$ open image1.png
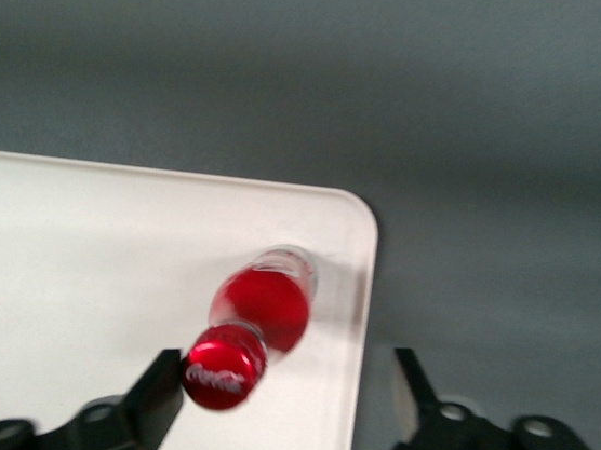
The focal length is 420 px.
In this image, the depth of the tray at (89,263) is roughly 34.7 cm.
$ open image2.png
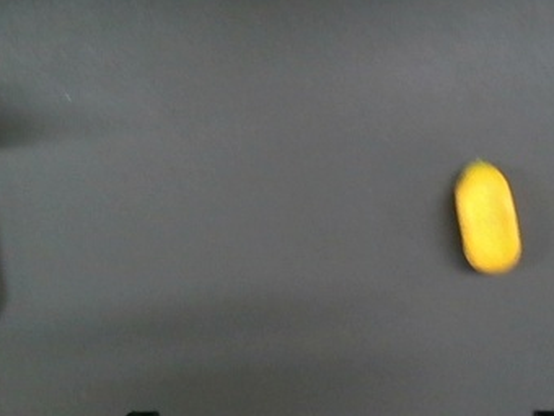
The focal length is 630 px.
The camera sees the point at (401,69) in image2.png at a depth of 50.2 cm.
